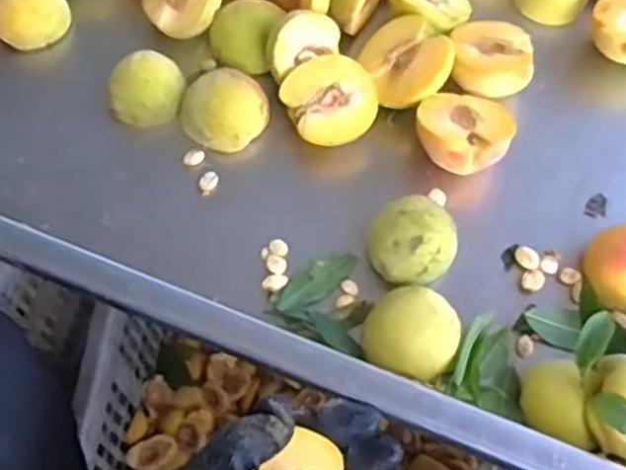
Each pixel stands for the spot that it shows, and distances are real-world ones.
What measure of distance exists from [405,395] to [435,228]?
0.112 meters

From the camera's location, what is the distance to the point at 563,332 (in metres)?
0.459

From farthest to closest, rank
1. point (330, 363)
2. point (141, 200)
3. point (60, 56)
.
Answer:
point (60, 56) > point (141, 200) > point (330, 363)

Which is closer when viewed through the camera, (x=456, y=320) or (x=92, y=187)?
(x=456, y=320)

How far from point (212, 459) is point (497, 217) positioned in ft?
0.864

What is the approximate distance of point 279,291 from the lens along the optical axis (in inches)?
18.69

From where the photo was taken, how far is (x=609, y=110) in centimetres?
55.7

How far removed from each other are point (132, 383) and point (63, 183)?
24.8 centimetres

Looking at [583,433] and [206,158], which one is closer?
[583,433]

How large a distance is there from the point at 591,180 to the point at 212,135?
27.4 cm

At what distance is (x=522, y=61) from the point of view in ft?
1.718

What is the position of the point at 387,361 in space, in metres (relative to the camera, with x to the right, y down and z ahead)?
(0.045, 0.076, 0.435)

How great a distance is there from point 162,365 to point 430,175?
380 mm

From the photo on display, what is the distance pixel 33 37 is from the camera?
1.793 feet

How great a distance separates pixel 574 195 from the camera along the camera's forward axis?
1.695 feet

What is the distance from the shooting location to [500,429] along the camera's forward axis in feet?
1.281

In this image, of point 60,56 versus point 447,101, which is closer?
point 447,101

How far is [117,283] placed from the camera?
1.379 ft

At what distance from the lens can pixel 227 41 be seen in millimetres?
546

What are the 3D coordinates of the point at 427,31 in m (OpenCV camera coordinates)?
(0.083, -0.148, 0.527)

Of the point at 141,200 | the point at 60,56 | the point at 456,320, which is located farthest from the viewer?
the point at 60,56

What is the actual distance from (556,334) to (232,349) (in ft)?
0.675

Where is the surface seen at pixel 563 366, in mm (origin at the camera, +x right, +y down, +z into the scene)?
(148, 78, 428)
